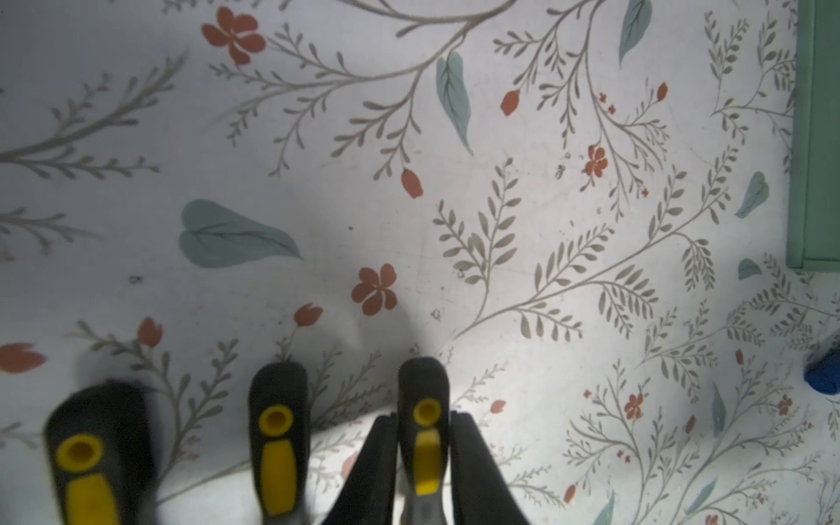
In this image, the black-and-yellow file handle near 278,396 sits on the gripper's left.
